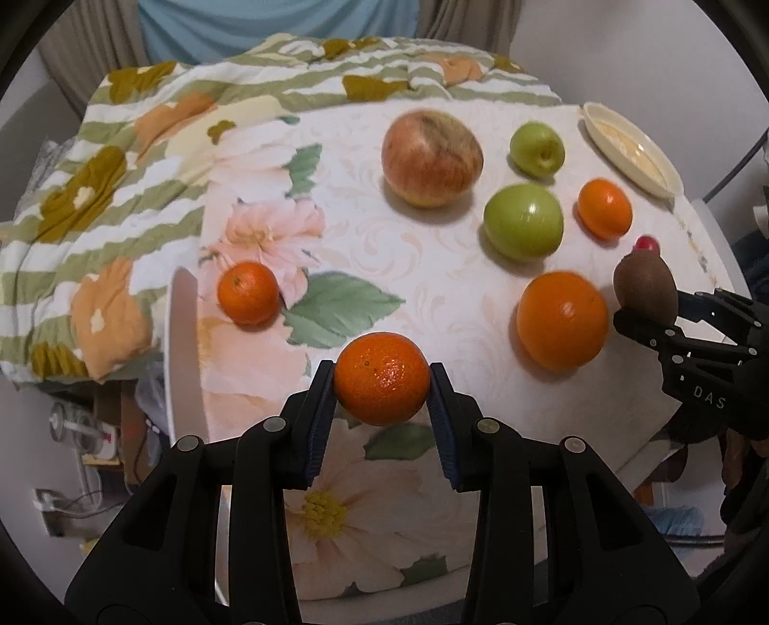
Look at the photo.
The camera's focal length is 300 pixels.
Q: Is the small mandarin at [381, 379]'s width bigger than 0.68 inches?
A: Yes.
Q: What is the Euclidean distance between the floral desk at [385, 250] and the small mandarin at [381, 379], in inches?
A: 4.3 inches.
